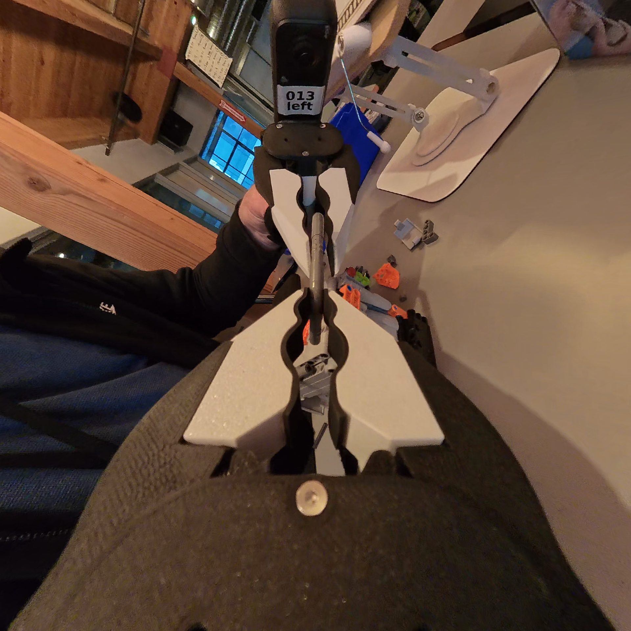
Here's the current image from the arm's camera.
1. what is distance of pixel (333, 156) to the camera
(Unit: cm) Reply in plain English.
Pixel (333, 156) lies at roughly 23.5 centimeters from the camera.
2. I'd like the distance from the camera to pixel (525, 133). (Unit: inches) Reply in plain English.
Looking through the camera, pixel (525, 133) is about 9.8 inches away.
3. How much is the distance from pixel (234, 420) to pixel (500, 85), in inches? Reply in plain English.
The vector from pixel (234, 420) to pixel (500, 85) has a length of 17.5 inches.
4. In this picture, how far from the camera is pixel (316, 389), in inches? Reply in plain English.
Pixel (316, 389) sits 8.1 inches from the camera.
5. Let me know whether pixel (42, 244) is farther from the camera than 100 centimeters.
Yes
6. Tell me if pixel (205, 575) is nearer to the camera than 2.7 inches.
Yes
